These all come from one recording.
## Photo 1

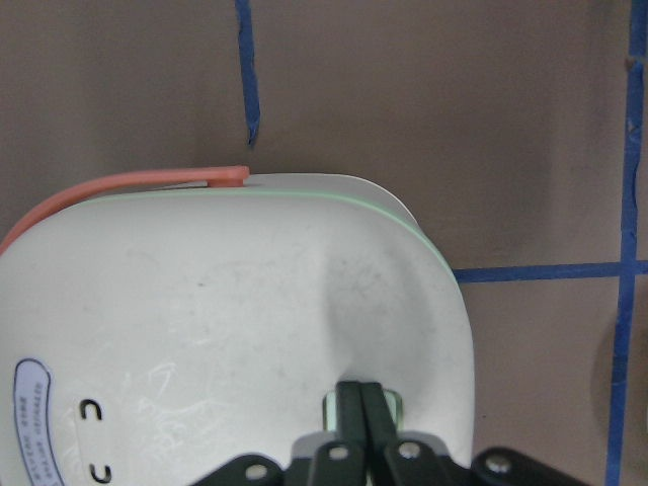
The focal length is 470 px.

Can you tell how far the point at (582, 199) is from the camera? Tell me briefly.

Close to 30.5 cm.

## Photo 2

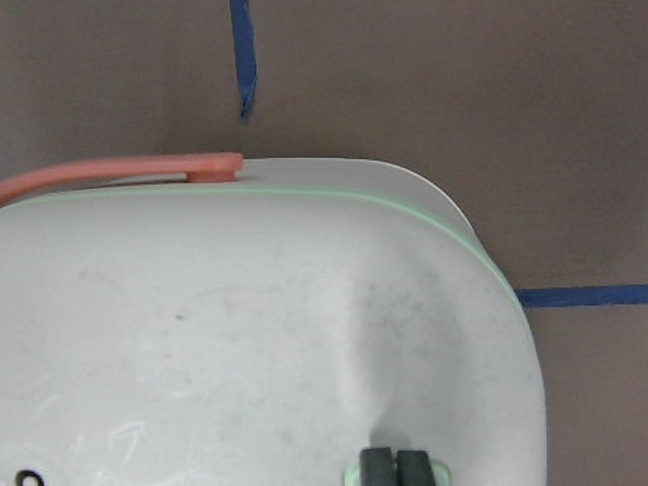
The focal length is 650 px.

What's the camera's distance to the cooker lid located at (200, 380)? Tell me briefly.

Depth: 16.2 cm.

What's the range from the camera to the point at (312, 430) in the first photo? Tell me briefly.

Estimated at 16.1 cm.

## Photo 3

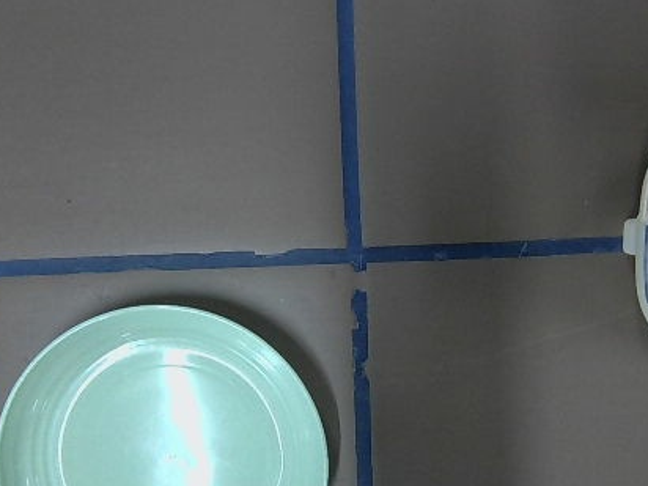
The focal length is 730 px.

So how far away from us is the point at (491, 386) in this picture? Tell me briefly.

The depth is 46.3 cm.

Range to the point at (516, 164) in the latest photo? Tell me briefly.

I'd say 45.6 cm.

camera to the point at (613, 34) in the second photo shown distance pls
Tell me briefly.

About 29.4 cm from the camera.

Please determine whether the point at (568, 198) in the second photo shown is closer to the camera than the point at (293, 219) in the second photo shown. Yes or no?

No.

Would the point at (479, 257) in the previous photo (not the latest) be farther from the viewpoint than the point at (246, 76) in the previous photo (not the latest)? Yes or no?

No.

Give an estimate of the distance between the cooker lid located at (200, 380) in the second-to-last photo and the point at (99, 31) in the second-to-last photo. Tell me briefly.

My estimate is 23.1 cm.

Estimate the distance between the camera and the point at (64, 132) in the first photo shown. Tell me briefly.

Maybe 33.2 cm.

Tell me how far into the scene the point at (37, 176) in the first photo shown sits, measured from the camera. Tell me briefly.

Approximately 34.2 cm.

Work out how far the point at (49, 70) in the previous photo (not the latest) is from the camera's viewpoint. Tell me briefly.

About 33.6 cm from the camera.

